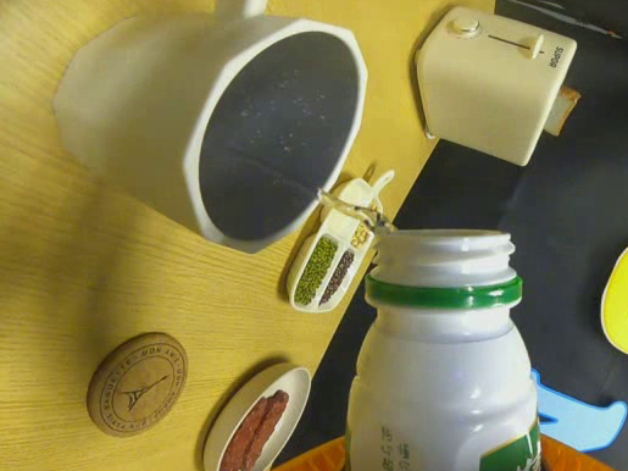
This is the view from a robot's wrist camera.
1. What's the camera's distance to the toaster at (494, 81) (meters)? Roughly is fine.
0.36 m from the camera.
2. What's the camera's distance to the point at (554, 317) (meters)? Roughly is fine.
0.64 m from the camera.
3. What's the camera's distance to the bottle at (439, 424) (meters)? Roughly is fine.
0.07 m from the camera.
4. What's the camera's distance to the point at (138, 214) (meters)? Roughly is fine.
0.21 m from the camera.
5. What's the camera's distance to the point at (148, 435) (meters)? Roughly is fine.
0.27 m from the camera.
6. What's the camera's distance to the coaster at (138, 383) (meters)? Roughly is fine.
0.24 m from the camera.
